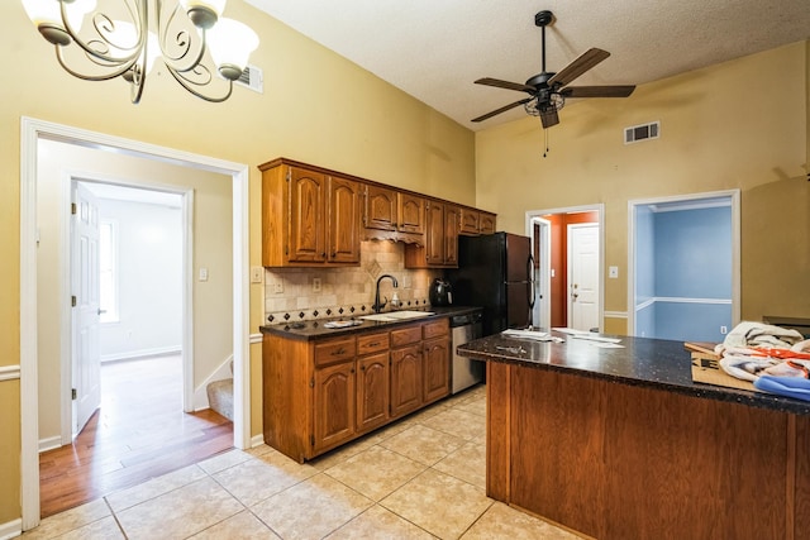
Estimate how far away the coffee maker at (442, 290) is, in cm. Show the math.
Endpoints: (440, 277), (440, 307)
Physical size ≈ 35.2 cm
Size in the image = 307 - 277 = 30 px
Focal length ≈ 370 px
Distance from the camera = focal length × physical size / size in the image = 370 × 35.2 / 30 = 434.1 cm
